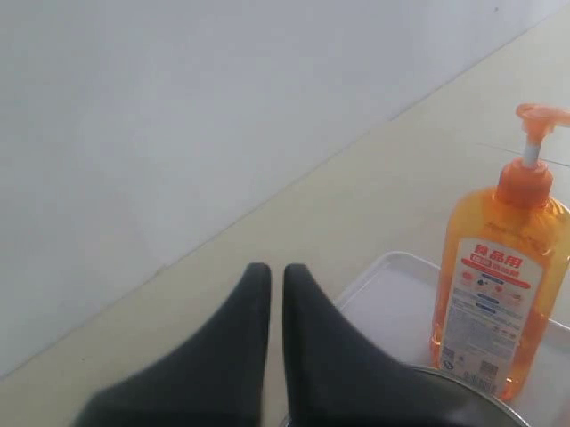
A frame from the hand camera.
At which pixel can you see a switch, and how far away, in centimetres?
The camera can't see the switch from here.
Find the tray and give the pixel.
392,302
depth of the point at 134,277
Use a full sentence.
Seen from the camera, the point at 134,277 lies at a depth of 61.2 centimetres.
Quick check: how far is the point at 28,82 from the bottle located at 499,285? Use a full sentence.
Measured point to point, the point at 28,82 and the bottle located at 499,285 are 46.6 centimetres apart.
